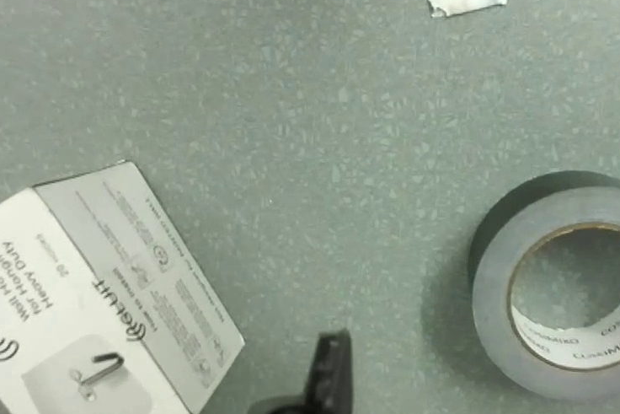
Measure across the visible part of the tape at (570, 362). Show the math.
True size ≈ 12.1 cm
Opposite edges: (574, 171), (600, 396)
Size in the image = √((600 - 574)² + (396 - 171)²) = 226 px
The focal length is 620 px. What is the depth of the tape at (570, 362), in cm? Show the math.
Distance = focal length × true size / size in the image = 620 × 12.1 / 226 = 33.2 cm
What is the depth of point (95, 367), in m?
0.304
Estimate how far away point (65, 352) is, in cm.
30.3
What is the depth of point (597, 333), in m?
0.361
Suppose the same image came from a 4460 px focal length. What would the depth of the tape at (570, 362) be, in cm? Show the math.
Distance = focal length × true size / size in the image = 4460 × 12.1 / 226 = 238.8 cm
